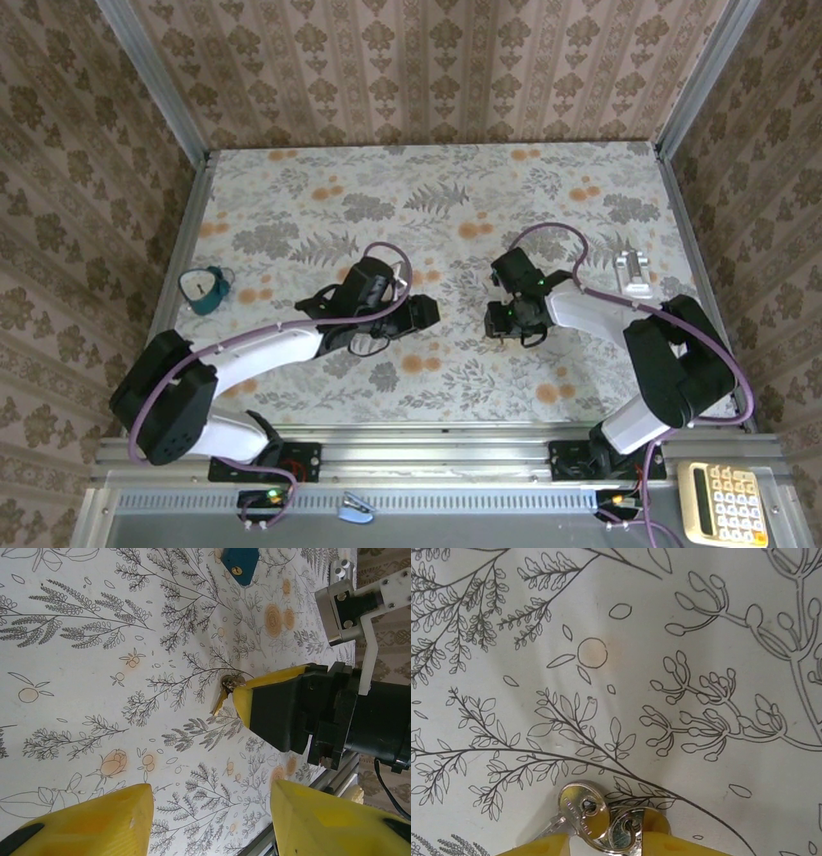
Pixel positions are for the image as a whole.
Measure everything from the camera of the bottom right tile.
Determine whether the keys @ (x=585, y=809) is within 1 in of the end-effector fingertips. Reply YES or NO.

YES

